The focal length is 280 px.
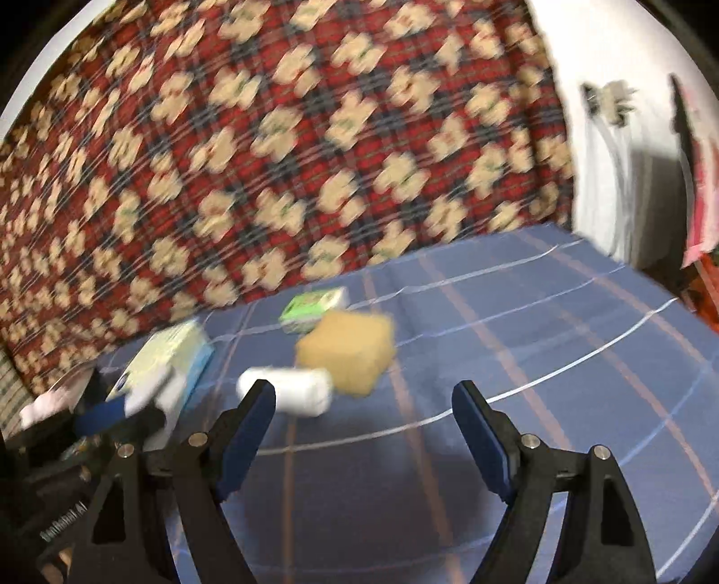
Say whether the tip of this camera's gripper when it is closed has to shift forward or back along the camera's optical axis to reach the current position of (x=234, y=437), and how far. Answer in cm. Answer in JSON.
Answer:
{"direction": "back", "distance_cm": 5.5}

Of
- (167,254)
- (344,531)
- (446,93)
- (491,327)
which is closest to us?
(344,531)

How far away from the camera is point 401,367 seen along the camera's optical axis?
22.7 centimetres

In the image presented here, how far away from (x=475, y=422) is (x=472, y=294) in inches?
9.08

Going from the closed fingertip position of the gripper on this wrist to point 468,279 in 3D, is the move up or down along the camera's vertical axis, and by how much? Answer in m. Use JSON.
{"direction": "up", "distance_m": 0.074}

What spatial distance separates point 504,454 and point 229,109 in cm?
44.5

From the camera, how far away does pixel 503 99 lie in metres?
0.309

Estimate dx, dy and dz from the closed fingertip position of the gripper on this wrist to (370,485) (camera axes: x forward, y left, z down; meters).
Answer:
(0.015, -0.004, 0.071)

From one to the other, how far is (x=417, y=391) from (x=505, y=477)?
142 millimetres

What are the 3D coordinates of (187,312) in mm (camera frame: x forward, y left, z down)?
(427, 316, 6)

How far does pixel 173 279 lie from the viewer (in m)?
0.386

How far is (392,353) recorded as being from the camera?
23.9 centimetres

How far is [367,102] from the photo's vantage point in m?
0.310

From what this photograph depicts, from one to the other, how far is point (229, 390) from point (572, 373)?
31.3cm

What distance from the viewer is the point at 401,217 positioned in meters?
0.403

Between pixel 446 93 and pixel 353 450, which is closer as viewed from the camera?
pixel 353 450

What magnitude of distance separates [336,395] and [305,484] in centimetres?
8.0

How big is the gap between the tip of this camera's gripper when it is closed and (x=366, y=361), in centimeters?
6.7

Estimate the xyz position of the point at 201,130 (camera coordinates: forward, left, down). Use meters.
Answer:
(0.279, 0.227, -0.253)

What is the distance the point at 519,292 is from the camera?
272 millimetres

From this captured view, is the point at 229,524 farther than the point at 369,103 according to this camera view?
No

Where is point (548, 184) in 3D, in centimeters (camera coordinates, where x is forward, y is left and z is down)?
(36.5, -32.5, -21.8)

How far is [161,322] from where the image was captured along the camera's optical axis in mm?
424

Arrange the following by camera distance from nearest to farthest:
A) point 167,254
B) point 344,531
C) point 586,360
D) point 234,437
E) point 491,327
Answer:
1. point 234,437
2. point 344,531
3. point 586,360
4. point 491,327
5. point 167,254

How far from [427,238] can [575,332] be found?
0.916ft

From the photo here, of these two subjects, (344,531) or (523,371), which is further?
(523,371)

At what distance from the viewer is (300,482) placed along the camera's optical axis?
15.4 cm
